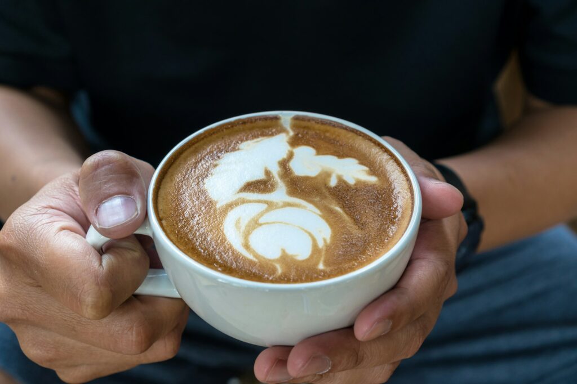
Q1. In the real world, how long is the cup rim at pixel (288, 286) in meters?
A1. approximately 0.106 m

Q2. is the white ceramic cup at pixel (270, 300) thinner than 0.056 m across
Reply YES or NO.
A2. NO

Q3. Which one's nearer, the black wristband at pixel (469, 217) or the cup rim at pixel (288, 286)?
A3. the cup rim

Q4. Give the 3D distance separating the black wristband at pixel (469, 217) and the cup rim at pixel (288, 286). Measure in meters.
A4. approximately 0.169 m

